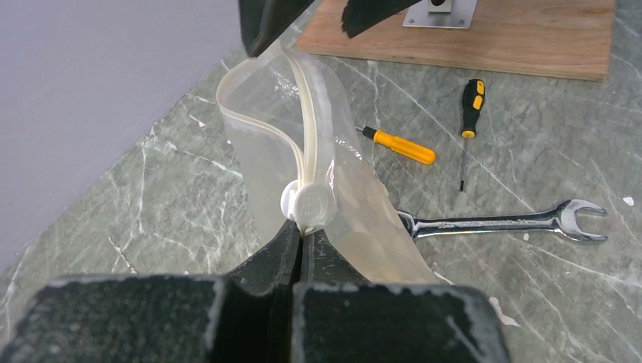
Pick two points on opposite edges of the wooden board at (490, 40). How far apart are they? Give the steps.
Actual size ≈ 44.1 cm
Opposite edges: (298, 40), (610, 40)
Apparent size = 610 - 298 = 312 px
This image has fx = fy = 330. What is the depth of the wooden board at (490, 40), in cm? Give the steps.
Distance from the camera = focal length × actual size / apparent size = 330 × 44.1 / 312 = 46.6 cm
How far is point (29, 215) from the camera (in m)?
0.493
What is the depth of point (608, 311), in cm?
29.0
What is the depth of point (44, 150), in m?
0.467
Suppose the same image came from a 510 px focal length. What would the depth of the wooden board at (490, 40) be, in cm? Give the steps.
Distance from the camera = focal length × actual size / apparent size = 510 × 44.1 / 312 = 72.1 cm
